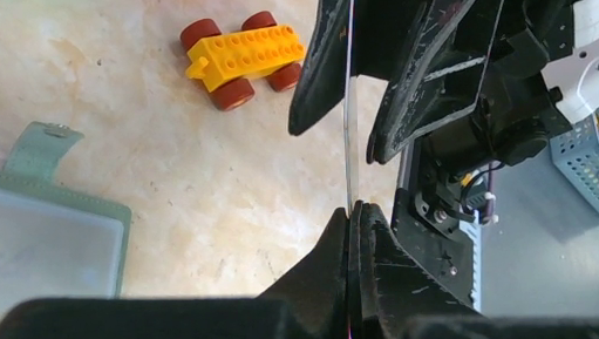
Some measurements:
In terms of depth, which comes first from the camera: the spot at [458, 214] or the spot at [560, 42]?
The spot at [560, 42].
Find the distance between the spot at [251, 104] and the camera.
39.5 centimeters.
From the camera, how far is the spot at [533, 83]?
42.4 centimeters.
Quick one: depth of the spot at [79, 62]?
31.3 centimeters.
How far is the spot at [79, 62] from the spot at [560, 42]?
31.1 centimeters.
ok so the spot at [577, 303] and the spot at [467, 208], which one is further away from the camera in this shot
The spot at [577, 303].
